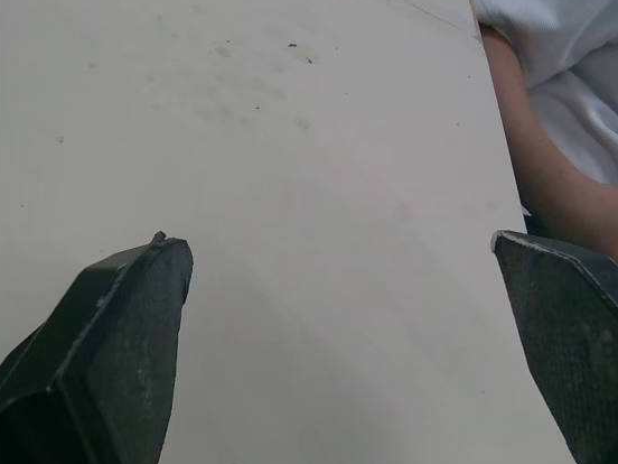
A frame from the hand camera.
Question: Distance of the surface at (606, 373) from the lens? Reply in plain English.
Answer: Maybe 63 millimetres.

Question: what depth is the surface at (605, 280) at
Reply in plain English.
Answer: 65 millimetres or so.

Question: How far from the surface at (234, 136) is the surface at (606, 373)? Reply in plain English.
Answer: The distance is about 156 millimetres.

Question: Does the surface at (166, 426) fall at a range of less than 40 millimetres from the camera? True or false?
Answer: false

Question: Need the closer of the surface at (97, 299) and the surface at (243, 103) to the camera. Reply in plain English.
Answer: The surface at (97, 299) is closer to the camera.

